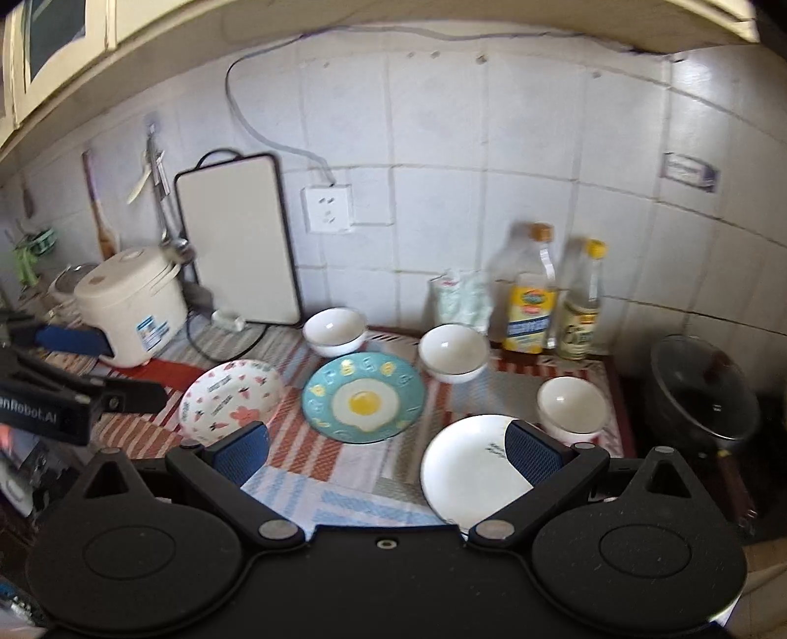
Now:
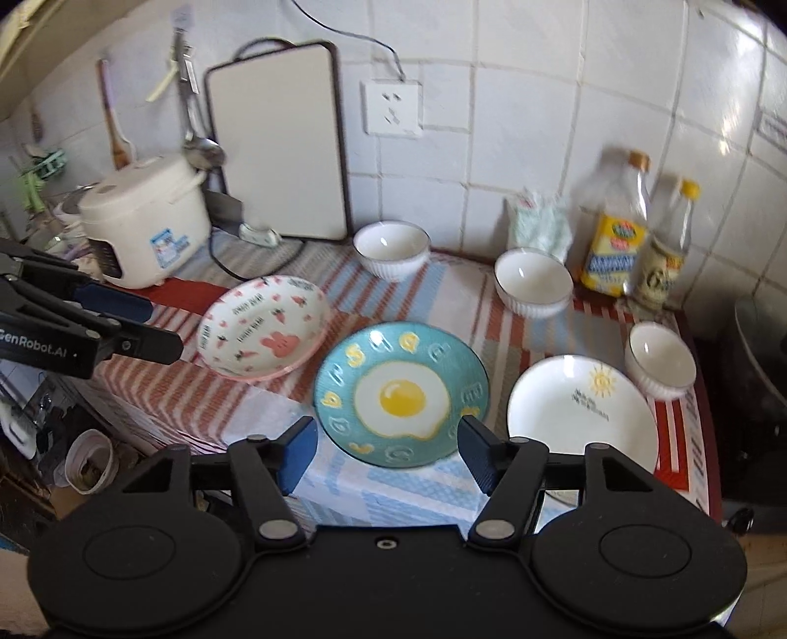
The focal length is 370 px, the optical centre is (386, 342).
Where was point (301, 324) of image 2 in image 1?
[261, 400]
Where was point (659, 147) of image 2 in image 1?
[564, 214]
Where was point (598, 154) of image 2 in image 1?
[507, 230]
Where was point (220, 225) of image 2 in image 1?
[195, 309]
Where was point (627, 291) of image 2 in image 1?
[553, 346]
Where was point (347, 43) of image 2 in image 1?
[287, 154]
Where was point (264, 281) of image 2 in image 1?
[232, 364]
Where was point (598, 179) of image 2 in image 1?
[509, 253]
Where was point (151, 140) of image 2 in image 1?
[132, 230]
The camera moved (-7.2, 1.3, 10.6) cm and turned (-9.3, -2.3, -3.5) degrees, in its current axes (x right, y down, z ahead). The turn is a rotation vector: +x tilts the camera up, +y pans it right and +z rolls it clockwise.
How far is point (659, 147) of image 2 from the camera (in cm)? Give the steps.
Same point in image 1: (564, 214)
Lens distortion: too large to triangulate
Depth by eye ≈ 36.6 cm
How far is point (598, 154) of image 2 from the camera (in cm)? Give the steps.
Same point in image 1: (507, 230)
Lens distortion: too large to triangulate
Depth by eye ≈ 42.0 cm
